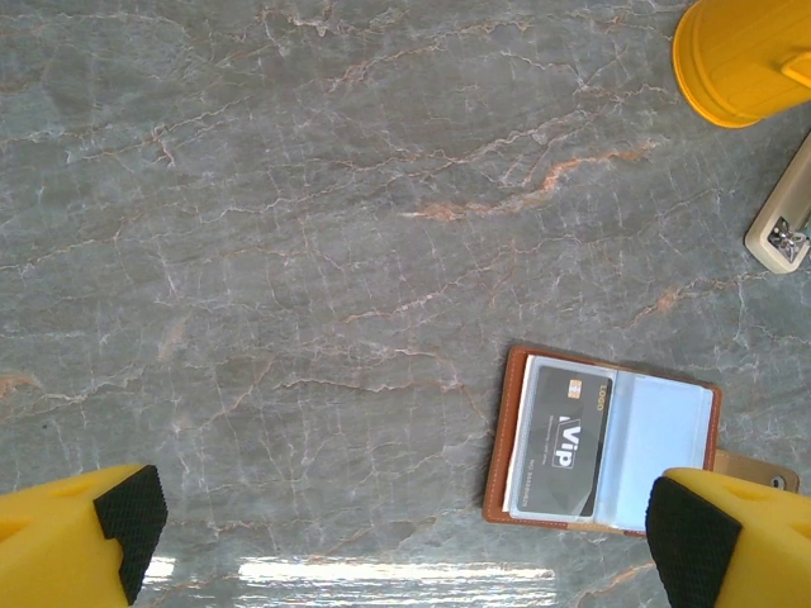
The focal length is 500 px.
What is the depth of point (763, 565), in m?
0.066
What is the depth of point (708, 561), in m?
0.077
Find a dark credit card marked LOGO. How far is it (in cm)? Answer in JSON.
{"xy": [567, 437], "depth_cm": 29.9}
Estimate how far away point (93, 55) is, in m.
0.254
